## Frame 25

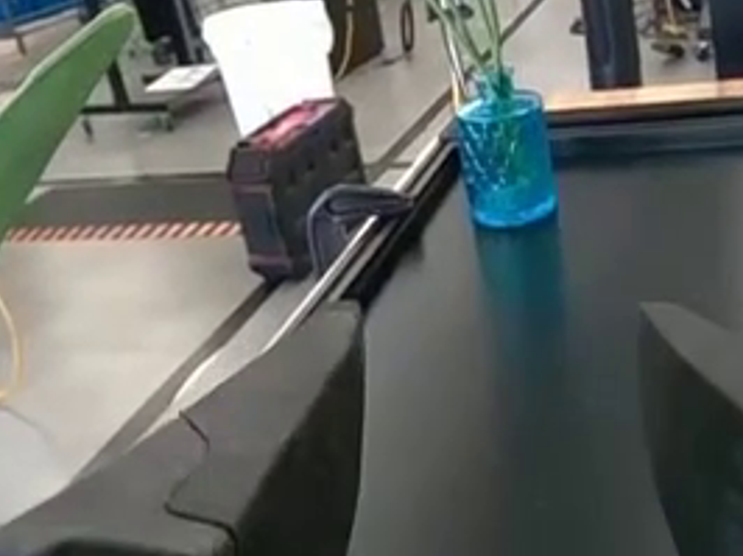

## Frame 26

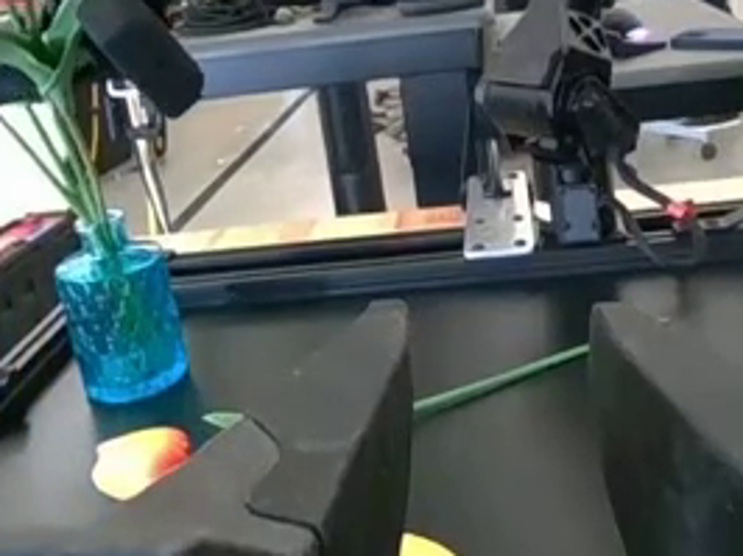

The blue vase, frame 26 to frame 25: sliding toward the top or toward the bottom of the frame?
Toward the top.
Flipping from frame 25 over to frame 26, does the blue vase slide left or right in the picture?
Left.
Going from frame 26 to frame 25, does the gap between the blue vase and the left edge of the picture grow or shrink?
Grow.
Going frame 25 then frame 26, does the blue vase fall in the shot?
Yes.
